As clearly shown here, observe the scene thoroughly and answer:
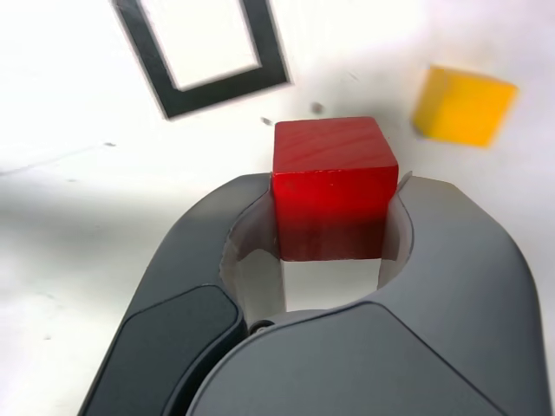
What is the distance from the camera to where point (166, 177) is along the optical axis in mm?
281

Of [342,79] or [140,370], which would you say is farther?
[342,79]

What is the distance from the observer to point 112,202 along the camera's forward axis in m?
0.296

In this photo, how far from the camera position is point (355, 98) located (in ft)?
0.792

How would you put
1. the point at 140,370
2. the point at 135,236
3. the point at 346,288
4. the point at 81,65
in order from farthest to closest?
the point at 346,288 > the point at 135,236 > the point at 81,65 > the point at 140,370

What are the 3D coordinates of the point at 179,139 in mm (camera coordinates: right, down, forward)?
(-75, -54, 263)

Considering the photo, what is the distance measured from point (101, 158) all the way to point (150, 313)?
0.242 m

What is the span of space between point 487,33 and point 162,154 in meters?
0.244

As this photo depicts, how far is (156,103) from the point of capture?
0.818 ft

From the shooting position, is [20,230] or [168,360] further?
[20,230]

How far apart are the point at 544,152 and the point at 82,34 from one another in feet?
1.133

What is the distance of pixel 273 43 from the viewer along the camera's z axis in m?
0.225

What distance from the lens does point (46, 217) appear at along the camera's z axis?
0.308m

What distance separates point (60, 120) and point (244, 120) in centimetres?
14.3

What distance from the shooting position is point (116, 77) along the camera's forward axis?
0.241 metres

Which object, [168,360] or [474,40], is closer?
[168,360]

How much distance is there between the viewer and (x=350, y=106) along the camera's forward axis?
245 mm

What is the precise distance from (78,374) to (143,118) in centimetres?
37.5

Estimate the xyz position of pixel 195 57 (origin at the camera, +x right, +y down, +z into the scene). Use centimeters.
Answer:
(-5.5, -10.4, 23.2)

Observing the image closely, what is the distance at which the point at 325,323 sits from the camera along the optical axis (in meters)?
0.061

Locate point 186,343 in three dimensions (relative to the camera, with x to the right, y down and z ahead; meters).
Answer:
(-0.017, 0.026, 0.064)

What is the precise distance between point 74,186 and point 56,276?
117 millimetres

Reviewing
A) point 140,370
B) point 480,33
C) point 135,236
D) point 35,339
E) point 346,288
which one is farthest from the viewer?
point 35,339
